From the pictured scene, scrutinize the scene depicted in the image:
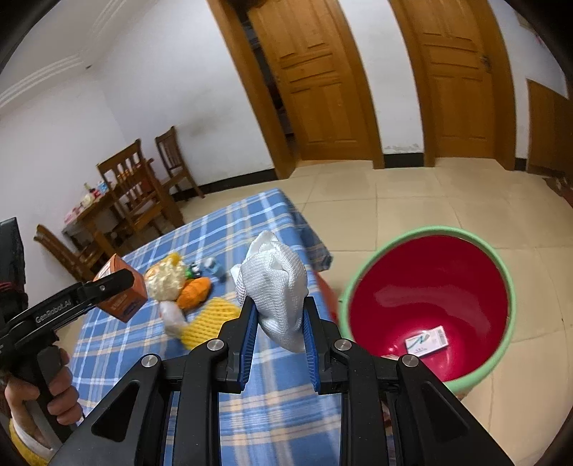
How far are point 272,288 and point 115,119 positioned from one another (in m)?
3.425

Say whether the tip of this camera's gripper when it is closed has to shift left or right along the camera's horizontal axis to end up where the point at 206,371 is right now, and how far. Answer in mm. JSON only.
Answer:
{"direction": "left", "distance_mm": 26}

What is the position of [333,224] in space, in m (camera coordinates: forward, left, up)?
(1.267, -0.299, 0.124)

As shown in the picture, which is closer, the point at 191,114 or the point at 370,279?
the point at 370,279

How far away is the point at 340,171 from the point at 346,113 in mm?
539

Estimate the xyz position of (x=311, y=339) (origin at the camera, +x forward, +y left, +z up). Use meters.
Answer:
(0.083, -0.012, -0.038)

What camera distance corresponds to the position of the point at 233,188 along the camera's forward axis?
2.298 metres

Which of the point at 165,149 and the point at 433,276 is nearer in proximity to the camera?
the point at 433,276

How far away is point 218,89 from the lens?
1546mm

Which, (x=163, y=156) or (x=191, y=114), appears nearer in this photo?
(x=191, y=114)

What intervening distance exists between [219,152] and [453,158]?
2244mm

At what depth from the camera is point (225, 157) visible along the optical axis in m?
2.062

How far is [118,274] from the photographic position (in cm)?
15.7

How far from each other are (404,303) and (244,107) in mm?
1892

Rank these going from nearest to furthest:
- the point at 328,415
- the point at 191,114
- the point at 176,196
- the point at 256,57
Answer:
the point at 328,415, the point at 256,57, the point at 191,114, the point at 176,196

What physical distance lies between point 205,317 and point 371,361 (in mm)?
228

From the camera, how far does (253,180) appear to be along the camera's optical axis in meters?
2.151

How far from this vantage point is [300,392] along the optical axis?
16.5cm

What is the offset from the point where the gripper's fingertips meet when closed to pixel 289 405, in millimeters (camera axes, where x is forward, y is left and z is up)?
(28, -6, -104)

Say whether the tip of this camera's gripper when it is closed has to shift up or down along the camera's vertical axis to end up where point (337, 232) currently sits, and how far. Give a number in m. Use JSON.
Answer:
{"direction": "up", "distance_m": 0.109}

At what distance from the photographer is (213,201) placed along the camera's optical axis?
7.246 feet

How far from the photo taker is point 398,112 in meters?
1.253

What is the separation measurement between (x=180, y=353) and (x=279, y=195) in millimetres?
370

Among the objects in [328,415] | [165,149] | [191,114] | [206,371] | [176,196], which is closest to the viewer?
[206,371]

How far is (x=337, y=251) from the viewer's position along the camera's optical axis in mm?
1090

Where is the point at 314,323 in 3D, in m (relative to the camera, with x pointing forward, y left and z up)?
(0.091, -0.014, -0.033)

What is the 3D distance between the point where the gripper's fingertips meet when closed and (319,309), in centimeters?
11.3
